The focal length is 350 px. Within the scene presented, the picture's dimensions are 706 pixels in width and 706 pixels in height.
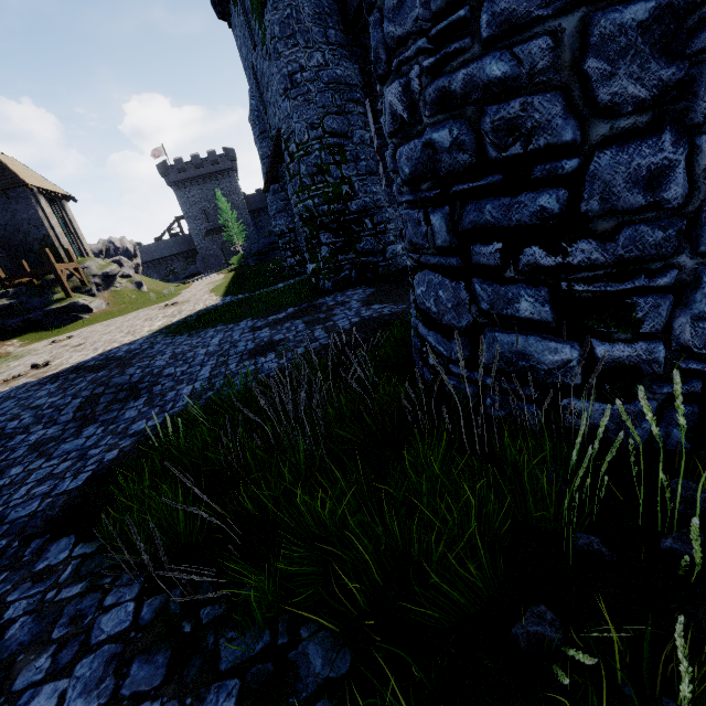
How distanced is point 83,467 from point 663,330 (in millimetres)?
6923

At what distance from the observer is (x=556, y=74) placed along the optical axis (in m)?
2.52

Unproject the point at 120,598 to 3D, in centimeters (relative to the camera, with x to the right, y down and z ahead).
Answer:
(-186, 196, 282)

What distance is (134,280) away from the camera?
2986cm

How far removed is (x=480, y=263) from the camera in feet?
10.9

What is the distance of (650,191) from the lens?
251 cm

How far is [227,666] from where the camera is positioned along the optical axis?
221 cm

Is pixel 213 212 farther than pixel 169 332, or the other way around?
pixel 213 212

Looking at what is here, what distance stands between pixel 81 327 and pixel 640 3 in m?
27.0

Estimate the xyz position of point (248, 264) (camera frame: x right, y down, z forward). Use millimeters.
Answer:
(-13344, -11367, 45188)

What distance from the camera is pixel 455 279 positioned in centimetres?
368

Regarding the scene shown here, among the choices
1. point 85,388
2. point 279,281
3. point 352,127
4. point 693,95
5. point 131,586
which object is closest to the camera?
point 693,95

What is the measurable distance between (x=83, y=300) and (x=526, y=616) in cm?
2928

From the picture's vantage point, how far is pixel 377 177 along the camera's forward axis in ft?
44.3

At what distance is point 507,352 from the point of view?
11.1 ft

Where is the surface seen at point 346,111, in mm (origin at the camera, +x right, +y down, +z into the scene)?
(-213, -8455, 12383)

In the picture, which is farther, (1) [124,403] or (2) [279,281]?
(2) [279,281]

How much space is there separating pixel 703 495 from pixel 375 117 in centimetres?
1502

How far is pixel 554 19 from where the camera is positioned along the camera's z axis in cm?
245

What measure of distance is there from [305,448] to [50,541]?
2850mm

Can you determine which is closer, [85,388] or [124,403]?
[124,403]

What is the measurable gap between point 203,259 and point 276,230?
43291mm

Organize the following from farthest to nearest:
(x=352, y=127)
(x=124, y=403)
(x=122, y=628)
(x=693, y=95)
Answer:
(x=352, y=127)
(x=124, y=403)
(x=122, y=628)
(x=693, y=95)
